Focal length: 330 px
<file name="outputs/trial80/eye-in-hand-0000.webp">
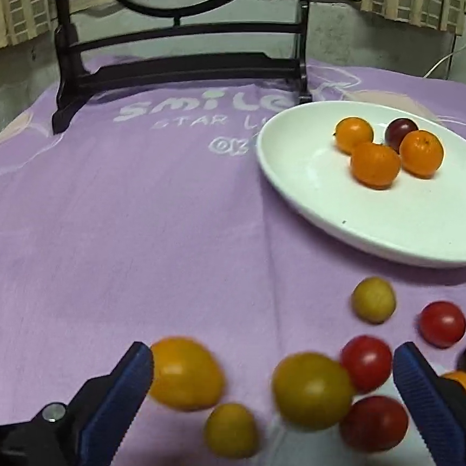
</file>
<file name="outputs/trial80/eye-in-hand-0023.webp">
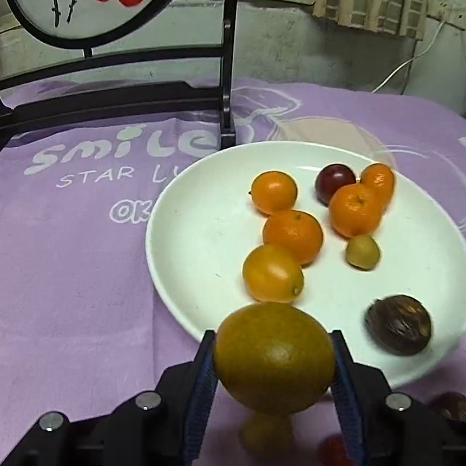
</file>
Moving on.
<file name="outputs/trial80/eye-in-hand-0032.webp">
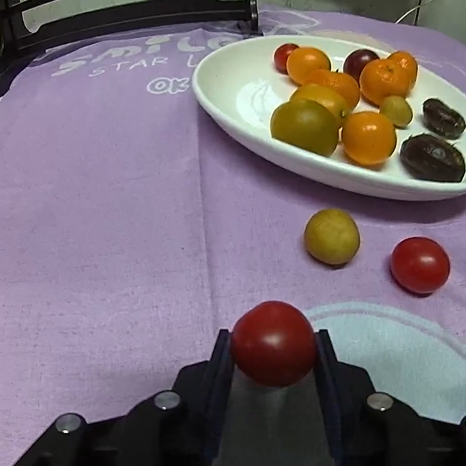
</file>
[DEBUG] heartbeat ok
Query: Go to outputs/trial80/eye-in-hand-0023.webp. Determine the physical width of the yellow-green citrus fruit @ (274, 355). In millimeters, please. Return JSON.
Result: {"value_mm": 38}
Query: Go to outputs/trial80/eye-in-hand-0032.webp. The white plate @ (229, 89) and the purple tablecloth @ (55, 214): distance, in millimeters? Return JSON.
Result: {"value_mm": 164}
